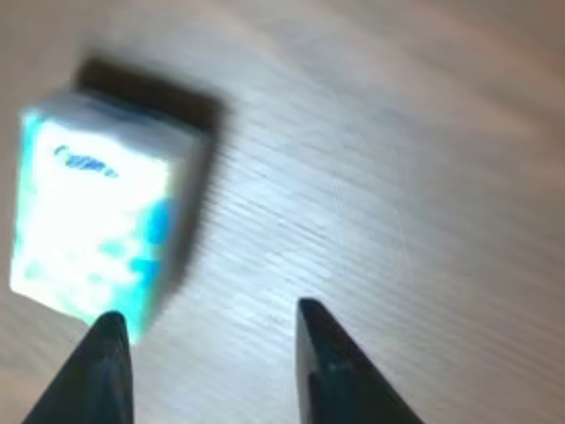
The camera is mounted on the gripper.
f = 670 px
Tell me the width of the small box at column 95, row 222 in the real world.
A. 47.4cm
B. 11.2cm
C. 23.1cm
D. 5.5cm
D
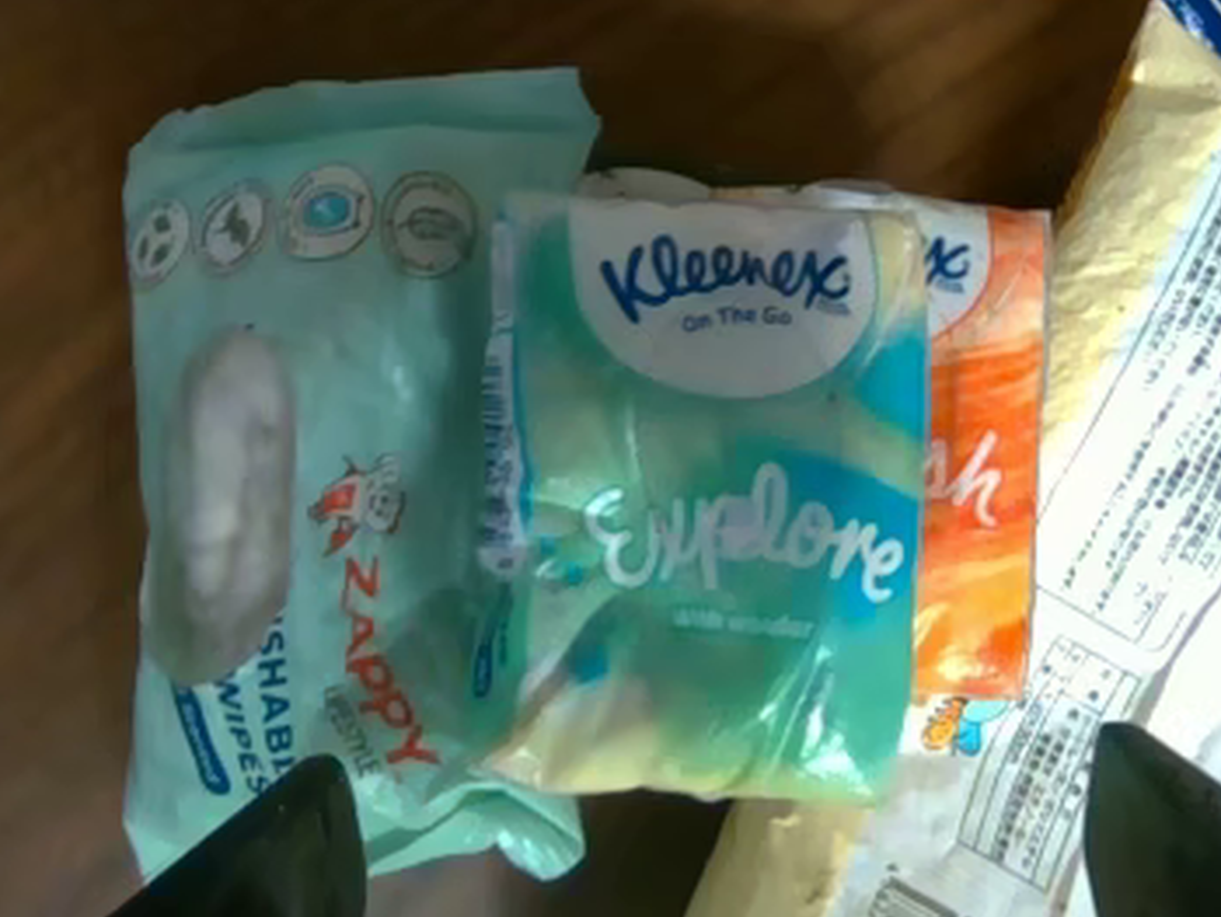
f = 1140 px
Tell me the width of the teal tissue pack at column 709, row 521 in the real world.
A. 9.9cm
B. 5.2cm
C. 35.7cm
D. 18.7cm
B
